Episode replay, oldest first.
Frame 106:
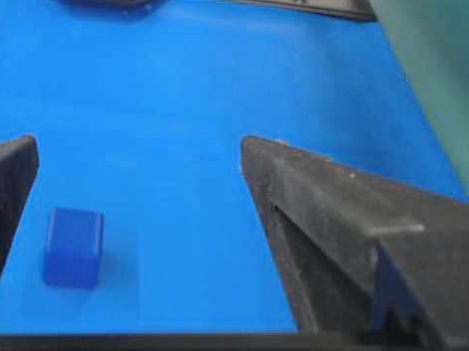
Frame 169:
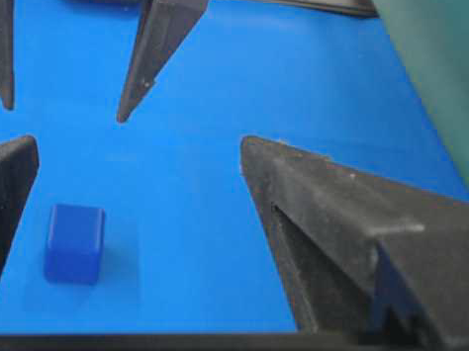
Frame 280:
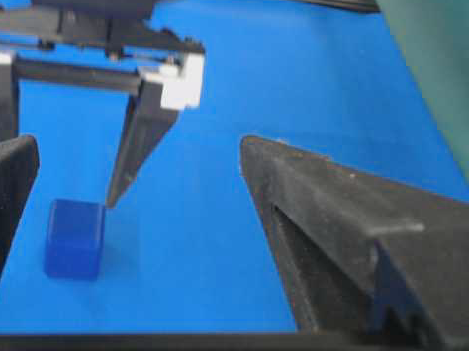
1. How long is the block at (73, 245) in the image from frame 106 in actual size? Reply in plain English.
The estimated length of the block at (73, 245) in the image from frame 106 is 54 millimetres.
